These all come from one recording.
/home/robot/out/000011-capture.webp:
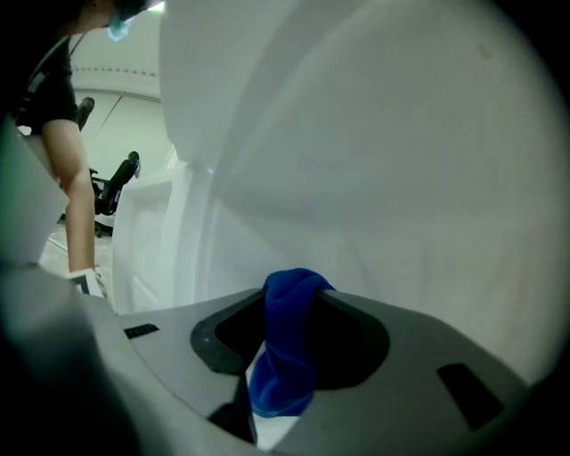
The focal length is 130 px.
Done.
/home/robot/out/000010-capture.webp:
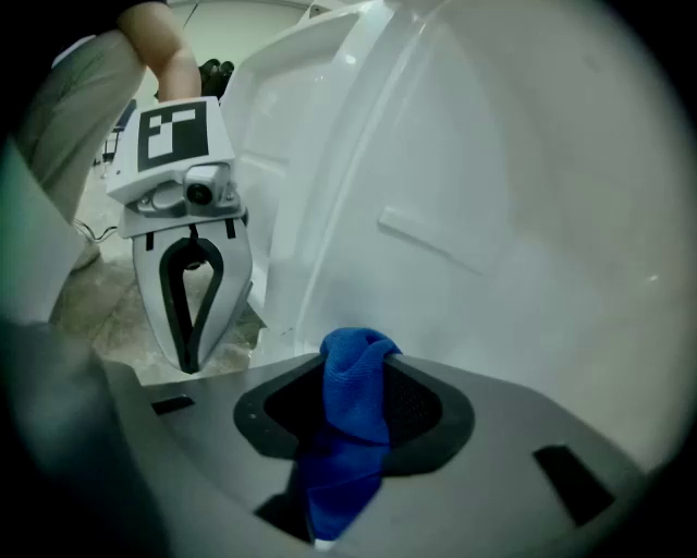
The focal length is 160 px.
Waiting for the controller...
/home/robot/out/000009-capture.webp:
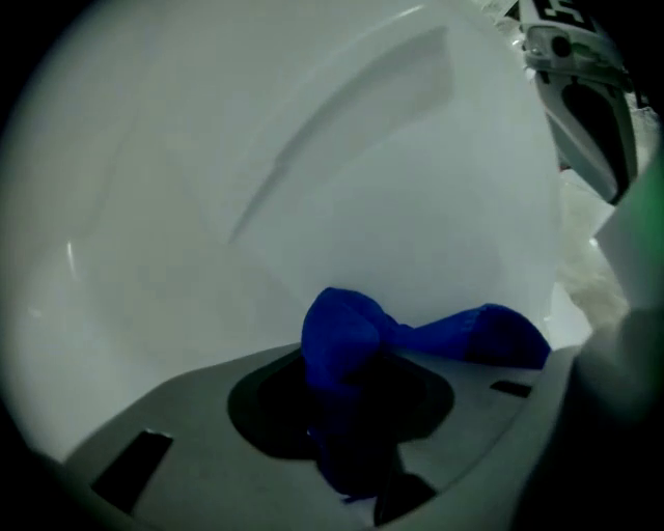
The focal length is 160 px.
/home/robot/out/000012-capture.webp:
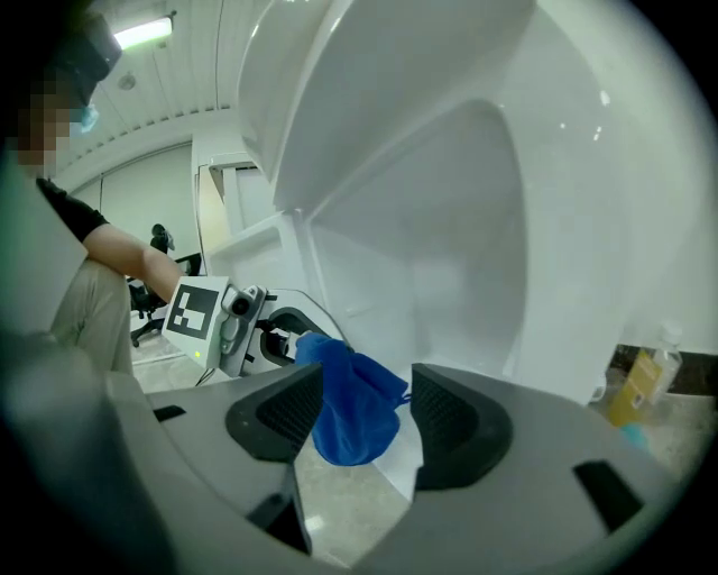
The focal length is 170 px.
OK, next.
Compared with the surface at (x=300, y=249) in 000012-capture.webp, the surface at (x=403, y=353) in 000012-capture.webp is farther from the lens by 63 mm.
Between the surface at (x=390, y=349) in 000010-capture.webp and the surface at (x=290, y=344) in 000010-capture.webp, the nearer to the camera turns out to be the surface at (x=390, y=349) in 000010-capture.webp.
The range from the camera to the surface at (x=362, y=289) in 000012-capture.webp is 278 mm.
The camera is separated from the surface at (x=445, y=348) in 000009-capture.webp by 76 mm.
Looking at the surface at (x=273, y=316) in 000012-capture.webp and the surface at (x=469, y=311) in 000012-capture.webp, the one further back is the surface at (x=469, y=311) in 000012-capture.webp.
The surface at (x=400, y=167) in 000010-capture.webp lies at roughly 88 mm from the camera.
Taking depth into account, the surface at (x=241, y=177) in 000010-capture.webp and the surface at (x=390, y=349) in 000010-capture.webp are 305 mm apart.
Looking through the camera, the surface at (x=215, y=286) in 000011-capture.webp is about 102 mm away.
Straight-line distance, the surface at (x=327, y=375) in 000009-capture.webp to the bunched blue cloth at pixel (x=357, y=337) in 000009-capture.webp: 26 mm.
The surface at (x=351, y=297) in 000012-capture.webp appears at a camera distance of 271 mm.
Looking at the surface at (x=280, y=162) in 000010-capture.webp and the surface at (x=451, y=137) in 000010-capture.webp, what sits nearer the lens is the surface at (x=451, y=137) in 000010-capture.webp.
